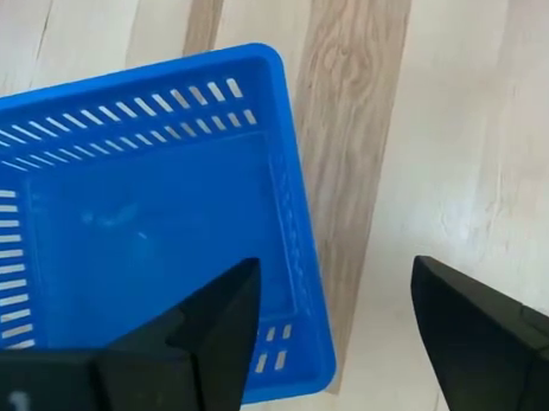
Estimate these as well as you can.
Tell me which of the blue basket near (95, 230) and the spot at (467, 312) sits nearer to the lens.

The spot at (467, 312).

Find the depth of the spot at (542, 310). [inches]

Approx. 6.2 inches.

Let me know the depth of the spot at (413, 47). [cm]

Approx. 17.5 centimetres.

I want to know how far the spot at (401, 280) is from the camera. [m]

Approx. 0.167 metres.

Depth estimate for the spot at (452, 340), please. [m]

Approx. 0.079 metres.

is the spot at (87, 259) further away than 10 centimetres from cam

Yes.

